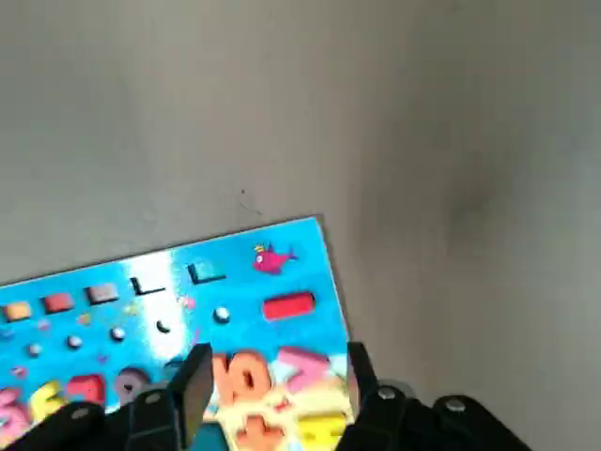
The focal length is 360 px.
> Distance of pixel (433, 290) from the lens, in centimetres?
23.6 centimetres.
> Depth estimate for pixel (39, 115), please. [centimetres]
23.9 centimetres.
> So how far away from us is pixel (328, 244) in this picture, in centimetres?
23.7 centimetres.
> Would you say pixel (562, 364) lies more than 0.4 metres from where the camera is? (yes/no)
No.
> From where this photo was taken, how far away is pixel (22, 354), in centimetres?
27.5 centimetres.
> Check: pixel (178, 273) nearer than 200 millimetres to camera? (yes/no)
No.
